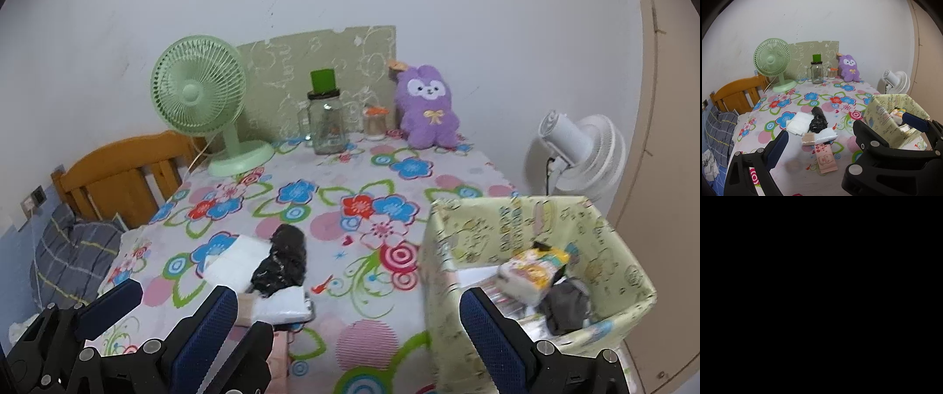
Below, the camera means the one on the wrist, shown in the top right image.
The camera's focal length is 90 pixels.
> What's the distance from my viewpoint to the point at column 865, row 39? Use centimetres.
It's roughly 55.6 centimetres from the lens.
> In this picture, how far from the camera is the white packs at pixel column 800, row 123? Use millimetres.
Close to 268 millimetres.
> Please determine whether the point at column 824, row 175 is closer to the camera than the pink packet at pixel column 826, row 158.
Yes
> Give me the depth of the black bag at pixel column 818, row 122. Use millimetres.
Looks like 265 millimetres.
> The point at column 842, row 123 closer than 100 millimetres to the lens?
No
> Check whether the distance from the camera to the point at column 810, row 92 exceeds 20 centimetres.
Yes
